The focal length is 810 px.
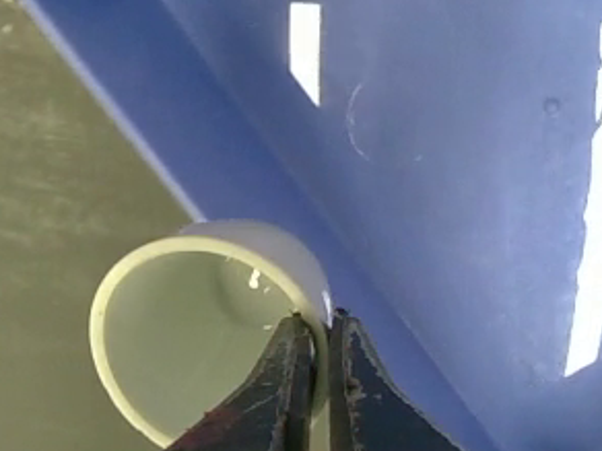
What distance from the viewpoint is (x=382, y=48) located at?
24.8cm

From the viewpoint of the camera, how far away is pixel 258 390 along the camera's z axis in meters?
0.105

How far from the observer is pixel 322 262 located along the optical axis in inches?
10.05

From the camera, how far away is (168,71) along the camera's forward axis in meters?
0.236

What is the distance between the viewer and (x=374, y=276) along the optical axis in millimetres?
272

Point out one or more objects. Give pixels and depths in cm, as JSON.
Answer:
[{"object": "tiny white round cup", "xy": [163, 334], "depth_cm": 16.2}, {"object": "blue bin", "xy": [510, 136], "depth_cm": 24.6}]

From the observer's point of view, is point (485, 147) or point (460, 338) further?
point (460, 338)

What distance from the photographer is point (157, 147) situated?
204 mm

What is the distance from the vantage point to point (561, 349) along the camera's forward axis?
10.34 inches

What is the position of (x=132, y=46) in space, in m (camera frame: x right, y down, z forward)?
(-0.046, -0.050, 0.226)

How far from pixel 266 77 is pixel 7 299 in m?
0.140

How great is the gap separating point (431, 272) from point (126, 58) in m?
0.118

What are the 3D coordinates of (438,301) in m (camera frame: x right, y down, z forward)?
(0.046, 0.026, 0.269)

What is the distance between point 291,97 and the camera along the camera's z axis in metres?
0.260

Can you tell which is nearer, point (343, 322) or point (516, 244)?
point (343, 322)

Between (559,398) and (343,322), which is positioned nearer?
(343,322)

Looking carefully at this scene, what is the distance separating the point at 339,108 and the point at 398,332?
77mm

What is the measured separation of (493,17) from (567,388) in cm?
12.4
